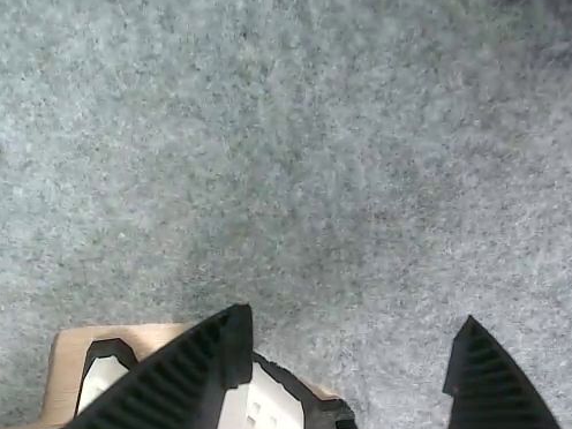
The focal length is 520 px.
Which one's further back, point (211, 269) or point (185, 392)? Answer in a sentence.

Out of point (211, 269) and point (185, 392), the one further from the camera is point (211, 269).

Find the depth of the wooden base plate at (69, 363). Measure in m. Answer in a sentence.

From the viewpoint of this photo, the wooden base plate at (69, 363) is 0.239 m away.

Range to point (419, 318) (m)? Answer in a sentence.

Looking through the camera, point (419, 318) is about 0.215 m away.

